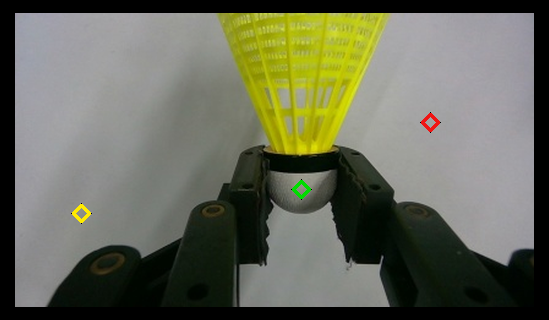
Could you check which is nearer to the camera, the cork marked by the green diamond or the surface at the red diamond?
the cork marked by the green diamond
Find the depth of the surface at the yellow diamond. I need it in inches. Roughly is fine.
6 inches
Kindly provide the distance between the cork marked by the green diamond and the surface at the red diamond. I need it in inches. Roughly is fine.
5 inches
